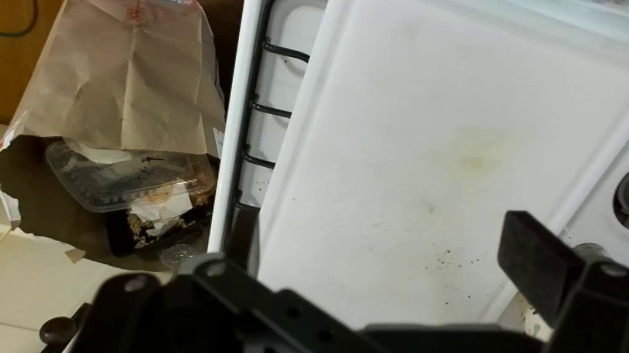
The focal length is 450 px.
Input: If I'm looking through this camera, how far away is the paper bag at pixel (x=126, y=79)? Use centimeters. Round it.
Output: 62 cm
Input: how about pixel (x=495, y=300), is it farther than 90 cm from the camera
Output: nope
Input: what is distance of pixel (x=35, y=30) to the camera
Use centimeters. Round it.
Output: 143 cm
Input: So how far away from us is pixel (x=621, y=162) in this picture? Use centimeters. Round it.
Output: 47 cm
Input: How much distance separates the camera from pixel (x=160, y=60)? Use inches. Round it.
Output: 27 in
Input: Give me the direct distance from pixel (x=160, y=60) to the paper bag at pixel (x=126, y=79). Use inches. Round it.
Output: 3 in
